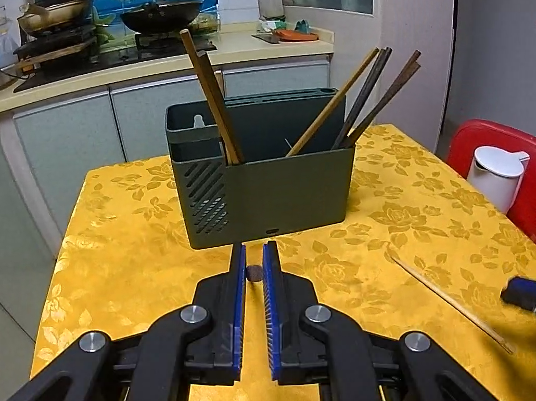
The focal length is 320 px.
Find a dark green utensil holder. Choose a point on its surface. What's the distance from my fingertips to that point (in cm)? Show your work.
Where the fingertips would meet: pixel (249, 258), depth ≈ 13.1 cm
Dark green utensil holder: pixel (266, 196), depth ≈ 36.8 cm
Ahead = object depth - fingertip depth = 36.8 - 13.1 = 23.7 cm
Right of the fingertips ≈ 1.9 cm
Down from the fingertips ≈ -1.0 cm
Straight-line distance = √(ahead² + right² + down²) = √(23.7² + 1.9² + (-1.0)²) = 23.8 cm
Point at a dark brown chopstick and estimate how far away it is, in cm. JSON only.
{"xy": [410, 67], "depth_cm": 29.4}
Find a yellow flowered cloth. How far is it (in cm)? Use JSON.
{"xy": [127, 266], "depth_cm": 36.8}
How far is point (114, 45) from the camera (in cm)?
131.1
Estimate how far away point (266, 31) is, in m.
1.34
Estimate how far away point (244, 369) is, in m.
0.25
